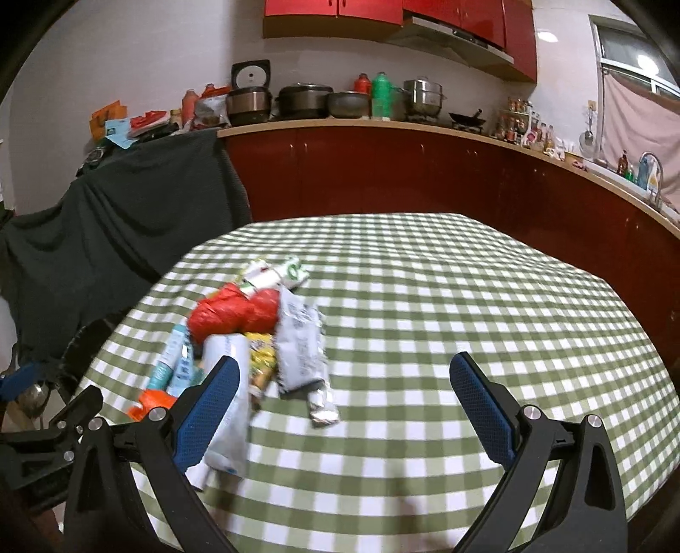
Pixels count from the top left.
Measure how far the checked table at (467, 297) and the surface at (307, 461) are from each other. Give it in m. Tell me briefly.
The estimated distance from the surface at (307, 461) to the checked table at (467, 297) is 0.250 m.
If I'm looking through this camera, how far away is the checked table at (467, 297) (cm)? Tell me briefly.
The checked table at (467, 297) sits 29.1 cm from the camera.
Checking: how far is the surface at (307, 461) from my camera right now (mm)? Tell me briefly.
The distance from the camera to the surface at (307, 461) is 144 mm.
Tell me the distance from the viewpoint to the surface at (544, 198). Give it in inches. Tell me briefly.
Looking through the camera, the surface at (544, 198) is about 48.7 in away.
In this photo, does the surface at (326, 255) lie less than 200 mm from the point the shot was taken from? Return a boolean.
false
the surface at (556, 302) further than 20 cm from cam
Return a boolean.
true
